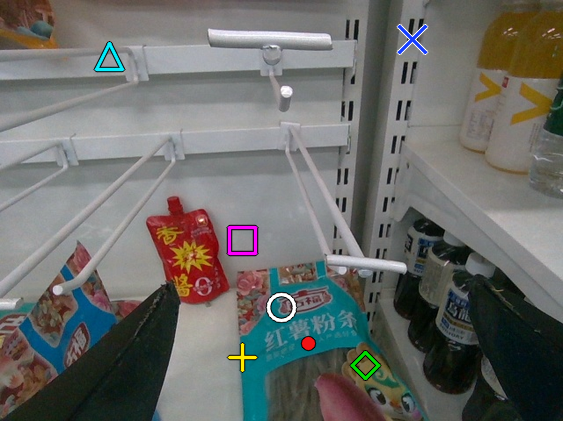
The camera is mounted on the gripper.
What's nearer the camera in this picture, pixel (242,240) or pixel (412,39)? Pixel (412,39).
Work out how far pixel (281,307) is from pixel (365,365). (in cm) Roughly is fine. 15 cm.
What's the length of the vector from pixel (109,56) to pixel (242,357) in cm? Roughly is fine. 39 cm.
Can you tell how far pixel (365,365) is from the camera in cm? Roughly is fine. 41 cm.
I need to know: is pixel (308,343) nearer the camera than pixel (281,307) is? Yes.
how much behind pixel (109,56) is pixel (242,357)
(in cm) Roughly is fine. 7 cm.
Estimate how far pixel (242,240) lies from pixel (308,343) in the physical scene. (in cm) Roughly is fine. 20 cm.
